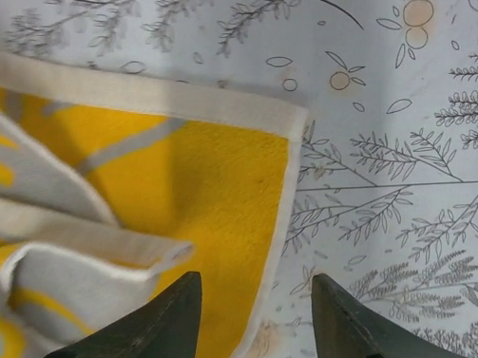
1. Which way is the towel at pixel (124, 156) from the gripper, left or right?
left
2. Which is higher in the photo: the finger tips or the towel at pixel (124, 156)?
the towel at pixel (124, 156)
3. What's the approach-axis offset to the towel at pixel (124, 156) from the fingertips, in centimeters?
approximately 7.3 centimeters
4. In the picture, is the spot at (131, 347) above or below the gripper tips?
below
